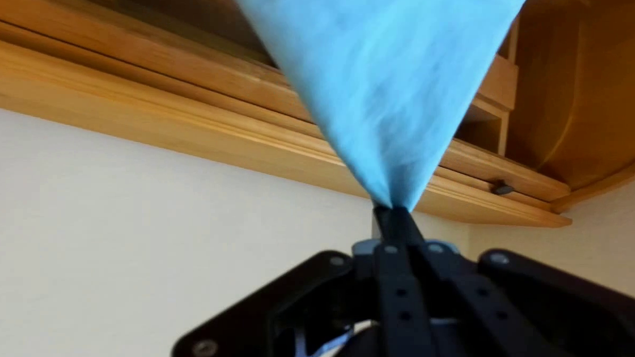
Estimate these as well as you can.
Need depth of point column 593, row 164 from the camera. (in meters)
0.652 m.
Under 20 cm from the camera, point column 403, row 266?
Yes.
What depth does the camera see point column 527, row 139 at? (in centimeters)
75.0 cm.
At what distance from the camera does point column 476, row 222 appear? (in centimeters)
88.0 cm.
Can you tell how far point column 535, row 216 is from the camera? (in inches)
27.5 in.
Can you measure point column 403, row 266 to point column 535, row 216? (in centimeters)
69.2 cm.
